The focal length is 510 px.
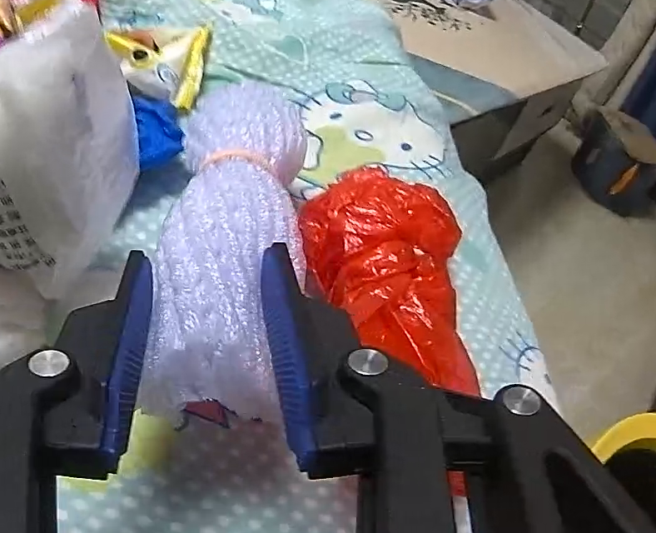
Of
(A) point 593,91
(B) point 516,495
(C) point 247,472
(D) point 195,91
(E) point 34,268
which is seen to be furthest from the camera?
(A) point 593,91

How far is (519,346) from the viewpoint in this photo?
241 mm

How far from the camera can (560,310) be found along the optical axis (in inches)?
46.51

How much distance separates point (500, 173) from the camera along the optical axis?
4.714 ft

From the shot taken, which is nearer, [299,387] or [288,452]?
[299,387]

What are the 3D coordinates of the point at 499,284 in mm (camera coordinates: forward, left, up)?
(264, -92, -13)

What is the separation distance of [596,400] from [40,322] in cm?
118.7

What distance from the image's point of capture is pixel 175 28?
0.889ft

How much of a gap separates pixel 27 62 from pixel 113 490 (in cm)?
12.4

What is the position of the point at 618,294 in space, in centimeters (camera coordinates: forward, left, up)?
(131.6, -84.3, -12.8)

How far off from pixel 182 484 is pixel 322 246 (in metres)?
0.093

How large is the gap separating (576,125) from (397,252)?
6.500ft

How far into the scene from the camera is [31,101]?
0.342 ft

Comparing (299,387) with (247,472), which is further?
(247,472)

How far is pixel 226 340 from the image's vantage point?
0.358 ft

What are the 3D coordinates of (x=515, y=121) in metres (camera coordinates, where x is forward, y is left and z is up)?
(0.984, -0.399, 0.272)

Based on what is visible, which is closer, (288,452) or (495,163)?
(288,452)

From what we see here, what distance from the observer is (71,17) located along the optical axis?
108mm

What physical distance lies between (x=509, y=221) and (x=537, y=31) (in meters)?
0.504

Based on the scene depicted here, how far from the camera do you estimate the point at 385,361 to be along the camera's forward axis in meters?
0.088

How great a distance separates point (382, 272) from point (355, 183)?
0.046 metres

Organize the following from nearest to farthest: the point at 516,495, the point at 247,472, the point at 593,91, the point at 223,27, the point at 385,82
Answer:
the point at 516,495 < the point at 247,472 < the point at 223,27 < the point at 385,82 < the point at 593,91

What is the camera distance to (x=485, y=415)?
82mm
